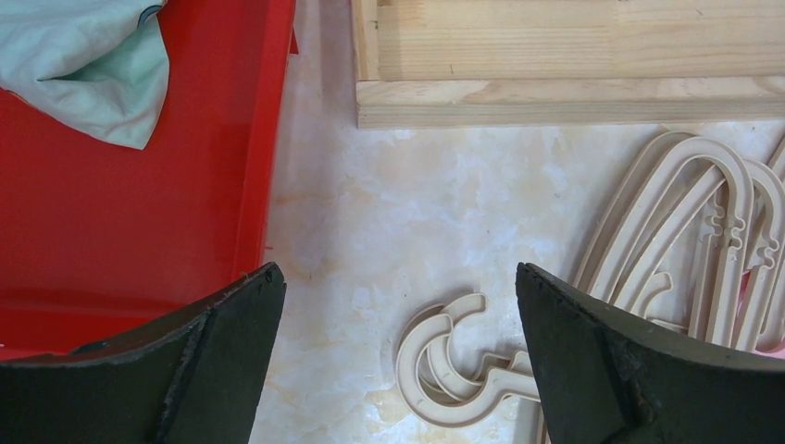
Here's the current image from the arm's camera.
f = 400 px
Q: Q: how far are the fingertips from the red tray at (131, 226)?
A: Around 231 mm to the red tray at (131, 226).
